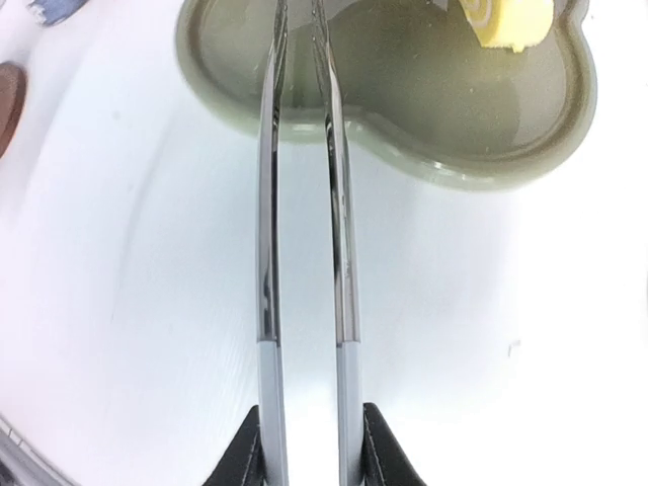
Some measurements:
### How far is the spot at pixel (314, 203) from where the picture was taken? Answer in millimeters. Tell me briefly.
Along the camera's viewing axis, the spot at pixel (314, 203) is 169 mm out.

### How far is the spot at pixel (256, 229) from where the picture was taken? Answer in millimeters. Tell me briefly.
Along the camera's viewing axis, the spot at pixel (256, 229) is 172 mm out.

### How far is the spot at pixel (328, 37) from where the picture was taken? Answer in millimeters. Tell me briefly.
Along the camera's viewing axis, the spot at pixel (328, 37) is 169 mm out.

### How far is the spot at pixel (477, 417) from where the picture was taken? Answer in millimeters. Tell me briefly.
Along the camera's viewing axis, the spot at pixel (477, 417) is 151 mm out.

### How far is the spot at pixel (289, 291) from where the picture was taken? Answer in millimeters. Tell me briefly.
Along the camera's viewing axis, the spot at pixel (289, 291) is 168 mm out.

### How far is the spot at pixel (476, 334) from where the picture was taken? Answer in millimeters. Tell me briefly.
Along the camera's viewing axis, the spot at pixel (476, 334) is 155 mm out.

